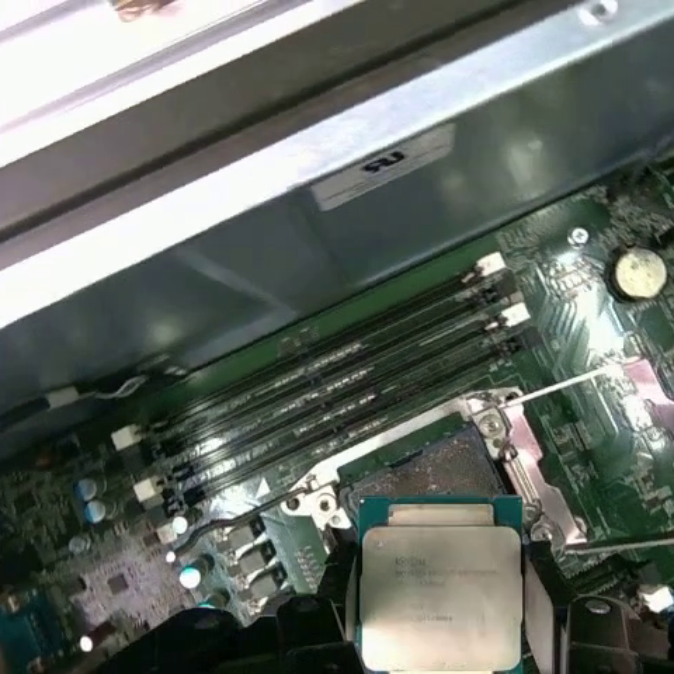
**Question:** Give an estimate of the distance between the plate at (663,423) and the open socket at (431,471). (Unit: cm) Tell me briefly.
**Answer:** I'd say 8.5 cm.

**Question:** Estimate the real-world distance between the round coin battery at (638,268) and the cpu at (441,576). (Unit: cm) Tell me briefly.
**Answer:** It's about 13.9 cm.

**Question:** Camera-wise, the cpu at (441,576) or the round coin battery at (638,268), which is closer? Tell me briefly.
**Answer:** I'd say the cpu.

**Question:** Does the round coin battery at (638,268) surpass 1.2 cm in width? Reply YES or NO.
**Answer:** YES

